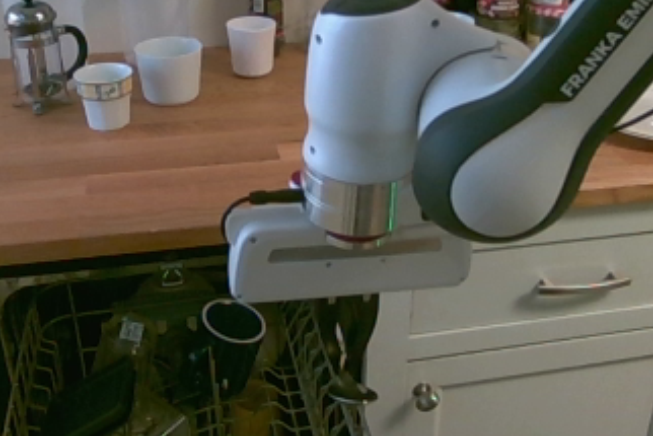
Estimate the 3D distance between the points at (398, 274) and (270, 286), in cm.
10.5
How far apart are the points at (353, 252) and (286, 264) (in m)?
0.055
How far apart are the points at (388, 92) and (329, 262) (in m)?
0.165
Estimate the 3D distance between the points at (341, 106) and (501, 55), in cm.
11.4
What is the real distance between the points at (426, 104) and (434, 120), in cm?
3.9
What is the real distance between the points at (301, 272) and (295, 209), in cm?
5.3
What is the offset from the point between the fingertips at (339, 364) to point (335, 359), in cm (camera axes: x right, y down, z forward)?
-0.5, -0.8, -1.8
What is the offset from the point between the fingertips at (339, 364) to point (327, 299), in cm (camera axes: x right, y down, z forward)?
-1.3, -6.8, -5.2
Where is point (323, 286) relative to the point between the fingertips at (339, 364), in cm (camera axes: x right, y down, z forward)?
-1.7, -8.1, -6.9
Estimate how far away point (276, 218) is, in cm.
63.1
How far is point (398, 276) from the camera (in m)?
0.669
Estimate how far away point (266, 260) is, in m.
0.641
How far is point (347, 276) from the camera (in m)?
0.661
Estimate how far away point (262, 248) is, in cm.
63.5
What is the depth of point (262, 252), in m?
0.637
